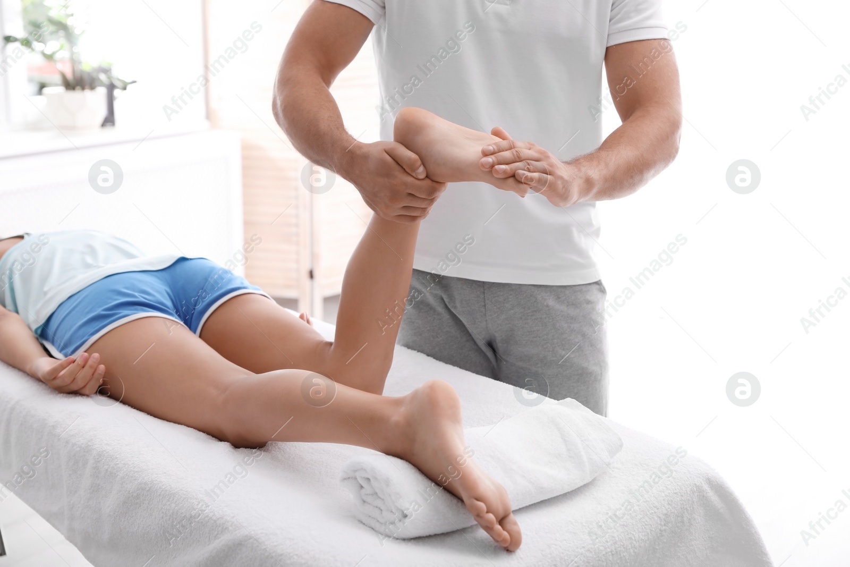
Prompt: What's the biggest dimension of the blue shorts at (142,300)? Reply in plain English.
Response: The object referred to as the blue shorts at (142,300) is roughly 39 cm long.

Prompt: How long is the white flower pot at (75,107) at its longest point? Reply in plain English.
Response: In real life, the white flower pot at (75,107) is about 18 cm long.

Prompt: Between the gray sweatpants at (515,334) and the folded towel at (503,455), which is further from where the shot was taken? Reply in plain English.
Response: For the folded towel at (503,455) versus the gray sweatpants at (515,334), the deeper object is the gray sweatpants.

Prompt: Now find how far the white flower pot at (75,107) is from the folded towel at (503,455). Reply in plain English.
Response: Measured in 3D, the distance from the folded towel at (503,455) to the white flower pot at (75,107) is 207 cm.

